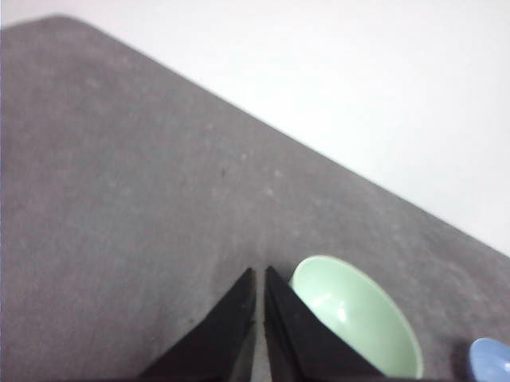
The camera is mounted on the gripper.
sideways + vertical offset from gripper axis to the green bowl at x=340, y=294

Right by 8.3 centimeters, then down by 16.7 centimeters.

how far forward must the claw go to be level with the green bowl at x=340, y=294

21.7 centimeters.

